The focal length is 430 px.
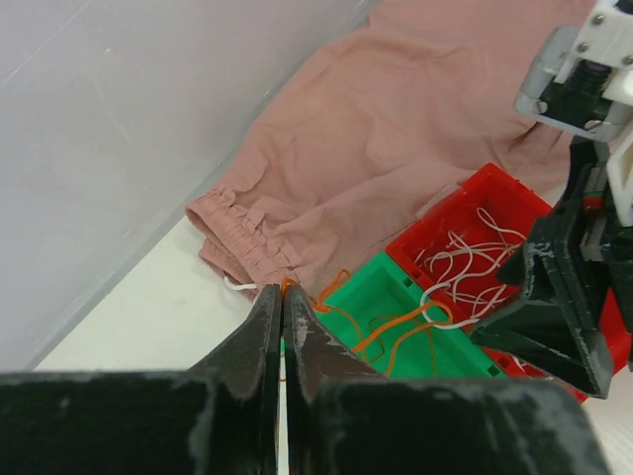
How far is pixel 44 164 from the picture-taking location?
390mm

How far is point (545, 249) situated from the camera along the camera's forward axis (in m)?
0.186

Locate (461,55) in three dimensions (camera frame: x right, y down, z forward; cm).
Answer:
(16.5, -20.8, 49.9)

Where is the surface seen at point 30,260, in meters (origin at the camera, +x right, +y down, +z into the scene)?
(-0.306, 0.025, 0.436)

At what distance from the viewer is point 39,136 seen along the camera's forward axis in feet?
1.220

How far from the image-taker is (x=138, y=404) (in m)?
0.031

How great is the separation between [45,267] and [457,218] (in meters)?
0.435

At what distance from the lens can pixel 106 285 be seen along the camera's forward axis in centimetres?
51.6

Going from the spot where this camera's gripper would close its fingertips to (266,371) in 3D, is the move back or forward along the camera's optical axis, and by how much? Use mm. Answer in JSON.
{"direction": "back", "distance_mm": 73}

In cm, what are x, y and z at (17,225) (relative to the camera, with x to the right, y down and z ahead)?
(-29.7, -1.2, 40.3)

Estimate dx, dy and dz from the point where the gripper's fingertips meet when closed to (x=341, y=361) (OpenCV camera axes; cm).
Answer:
(1.6, 0.5, -6.7)

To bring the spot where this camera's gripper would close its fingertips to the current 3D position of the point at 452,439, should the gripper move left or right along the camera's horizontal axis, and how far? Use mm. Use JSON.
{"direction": "right", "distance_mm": 21}

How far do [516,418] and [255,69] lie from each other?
53.5 cm

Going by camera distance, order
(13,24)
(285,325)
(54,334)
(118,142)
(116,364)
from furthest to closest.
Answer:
1. (54,334)
2. (116,364)
3. (118,142)
4. (13,24)
5. (285,325)

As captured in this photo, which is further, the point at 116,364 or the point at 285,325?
the point at 116,364

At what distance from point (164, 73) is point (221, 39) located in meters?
0.074

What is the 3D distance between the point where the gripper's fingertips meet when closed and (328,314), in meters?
0.220

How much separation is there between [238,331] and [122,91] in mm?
389

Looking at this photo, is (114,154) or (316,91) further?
(316,91)

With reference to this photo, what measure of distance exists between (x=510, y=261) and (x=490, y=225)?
4.68 inches

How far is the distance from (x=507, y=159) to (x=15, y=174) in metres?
0.472

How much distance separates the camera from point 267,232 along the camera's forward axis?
0.440 m

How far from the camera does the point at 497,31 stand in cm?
50.3

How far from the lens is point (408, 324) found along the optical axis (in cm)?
40.7

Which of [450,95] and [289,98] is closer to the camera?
[450,95]

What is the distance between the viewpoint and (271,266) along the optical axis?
0.410 meters

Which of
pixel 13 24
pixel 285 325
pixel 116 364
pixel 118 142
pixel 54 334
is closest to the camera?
pixel 285 325
